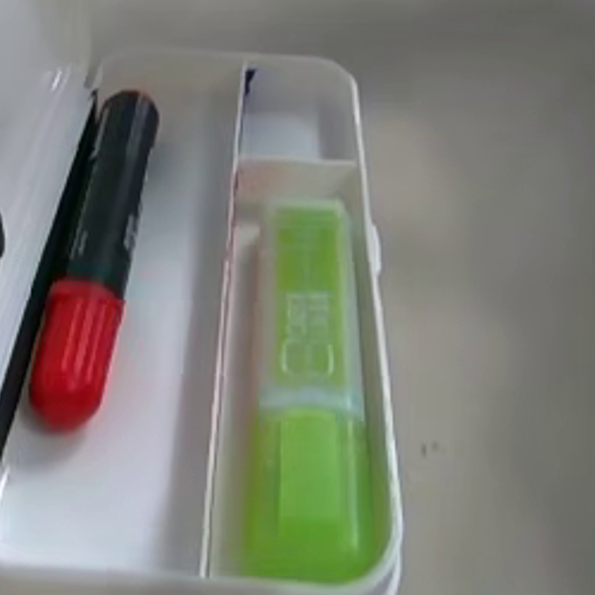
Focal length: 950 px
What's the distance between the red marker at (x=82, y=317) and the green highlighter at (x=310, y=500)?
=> Straight line: 66 mm.
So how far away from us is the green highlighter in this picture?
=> It's about 171 mm away.
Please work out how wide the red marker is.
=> Around 15 mm, I'd say.
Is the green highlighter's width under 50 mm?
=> yes
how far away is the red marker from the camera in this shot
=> 206 mm from the camera.
